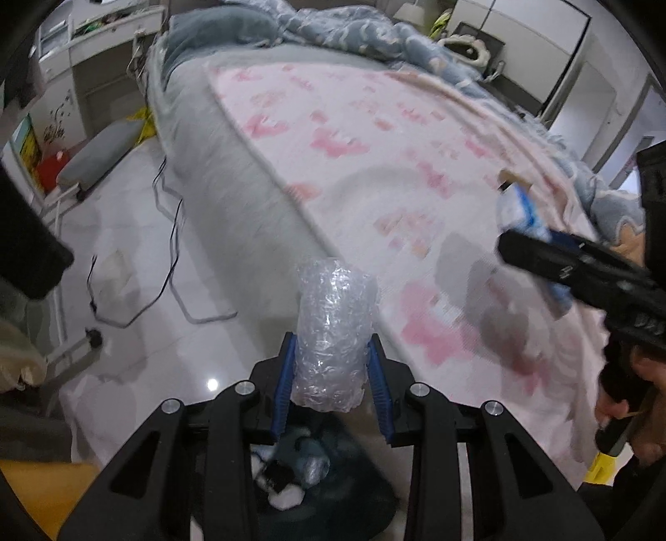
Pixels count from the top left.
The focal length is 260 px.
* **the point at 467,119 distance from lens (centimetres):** 38.3
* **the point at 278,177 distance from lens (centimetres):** 21.7
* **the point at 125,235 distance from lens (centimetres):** 59.9
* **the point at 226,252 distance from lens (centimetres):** 32.0
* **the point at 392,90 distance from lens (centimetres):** 41.4
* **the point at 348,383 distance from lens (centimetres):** 11.0
